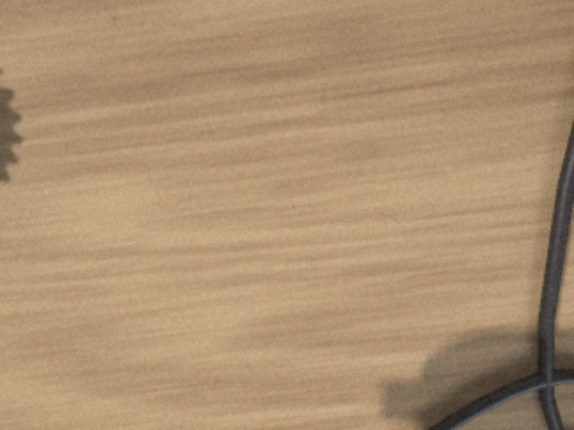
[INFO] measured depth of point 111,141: 0.171 m
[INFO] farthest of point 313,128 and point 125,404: Point 125,404
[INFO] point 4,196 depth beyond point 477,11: 0.027 m
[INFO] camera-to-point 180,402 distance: 0.192 m
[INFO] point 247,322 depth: 0.181 m
